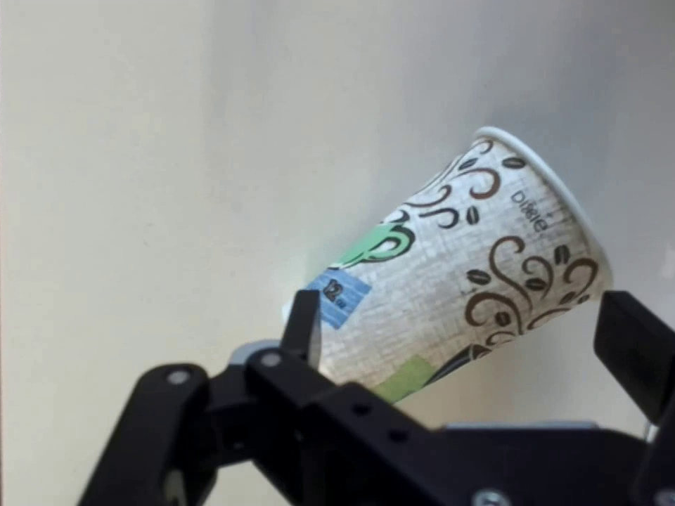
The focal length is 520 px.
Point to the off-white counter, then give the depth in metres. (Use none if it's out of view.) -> (117, 175), 0.23m
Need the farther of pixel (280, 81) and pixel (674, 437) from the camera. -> pixel (280, 81)
